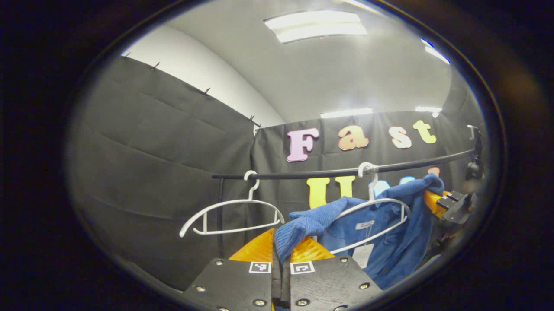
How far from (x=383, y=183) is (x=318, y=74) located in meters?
2.070

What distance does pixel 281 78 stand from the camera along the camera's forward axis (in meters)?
1.943

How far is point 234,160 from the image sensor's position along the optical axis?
1.134 m

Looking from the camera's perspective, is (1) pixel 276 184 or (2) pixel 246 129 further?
(2) pixel 246 129

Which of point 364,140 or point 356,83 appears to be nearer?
point 364,140

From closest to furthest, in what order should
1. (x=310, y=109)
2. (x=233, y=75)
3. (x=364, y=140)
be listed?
1. (x=364, y=140)
2. (x=233, y=75)
3. (x=310, y=109)

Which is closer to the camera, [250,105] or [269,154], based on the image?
[269,154]

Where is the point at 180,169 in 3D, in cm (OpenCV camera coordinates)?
(-62.1, 9.3, 73.4)

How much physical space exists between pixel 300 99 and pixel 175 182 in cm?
254.4

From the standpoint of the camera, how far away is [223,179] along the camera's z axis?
1.524ft

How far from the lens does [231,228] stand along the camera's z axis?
897 millimetres

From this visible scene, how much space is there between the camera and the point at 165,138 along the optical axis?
2.197ft

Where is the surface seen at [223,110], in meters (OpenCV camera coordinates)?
(-0.506, -0.509, 1.183)

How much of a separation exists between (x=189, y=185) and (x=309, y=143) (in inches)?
38.49

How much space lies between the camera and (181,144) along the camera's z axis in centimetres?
77.2

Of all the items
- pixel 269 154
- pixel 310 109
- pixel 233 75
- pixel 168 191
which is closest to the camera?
pixel 168 191

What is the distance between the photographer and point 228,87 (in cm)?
149.4

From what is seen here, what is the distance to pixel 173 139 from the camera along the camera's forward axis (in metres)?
0.727

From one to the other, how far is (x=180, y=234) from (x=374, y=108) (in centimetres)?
326.1

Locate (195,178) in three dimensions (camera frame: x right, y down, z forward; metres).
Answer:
(-0.551, 0.161, 0.815)

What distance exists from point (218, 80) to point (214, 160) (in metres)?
1.173

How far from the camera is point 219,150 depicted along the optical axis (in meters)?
1.039

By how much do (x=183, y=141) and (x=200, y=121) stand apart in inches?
9.94
